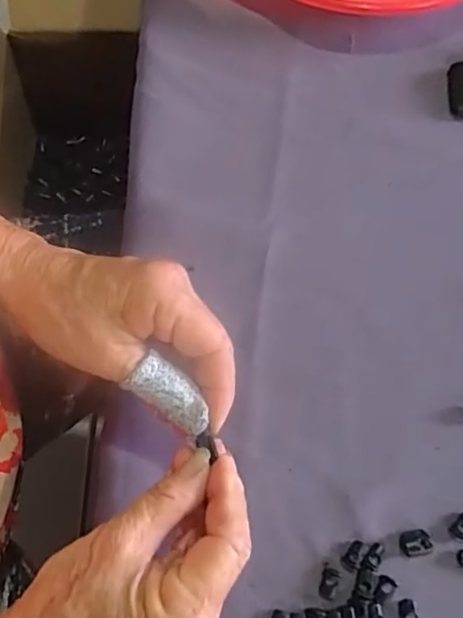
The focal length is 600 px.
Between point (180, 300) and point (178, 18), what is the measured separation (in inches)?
8.62

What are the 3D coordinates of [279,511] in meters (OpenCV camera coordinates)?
(0.026, 0.111, 0.323)

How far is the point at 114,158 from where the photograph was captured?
0.910 metres

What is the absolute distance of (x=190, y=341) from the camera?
26.9 cm

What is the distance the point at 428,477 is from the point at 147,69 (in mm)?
295

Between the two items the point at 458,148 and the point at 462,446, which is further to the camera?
the point at 458,148

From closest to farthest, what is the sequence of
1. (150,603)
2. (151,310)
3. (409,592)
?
1. (150,603)
2. (151,310)
3. (409,592)

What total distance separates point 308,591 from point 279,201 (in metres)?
0.219

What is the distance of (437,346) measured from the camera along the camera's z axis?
0.354m

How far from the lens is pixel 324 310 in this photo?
35.1cm

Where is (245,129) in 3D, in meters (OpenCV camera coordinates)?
(0.007, -0.108, 0.372)

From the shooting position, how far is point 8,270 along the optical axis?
0.881 feet

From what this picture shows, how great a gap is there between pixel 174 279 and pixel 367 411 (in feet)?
0.481

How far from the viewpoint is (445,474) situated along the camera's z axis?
0.336 m

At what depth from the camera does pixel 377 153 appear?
37.6 cm

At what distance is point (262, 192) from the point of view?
0.360 meters

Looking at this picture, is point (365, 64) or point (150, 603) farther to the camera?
point (365, 64)

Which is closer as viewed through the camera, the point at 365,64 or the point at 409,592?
the point at 409,592

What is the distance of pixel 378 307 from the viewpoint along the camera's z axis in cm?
35.5

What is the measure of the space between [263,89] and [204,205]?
0.280 feet

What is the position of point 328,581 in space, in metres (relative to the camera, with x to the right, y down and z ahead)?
(0.052, 0.146, 0.315)

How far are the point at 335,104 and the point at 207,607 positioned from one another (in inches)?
11.58

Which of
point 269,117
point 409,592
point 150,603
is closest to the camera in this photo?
point 150,603
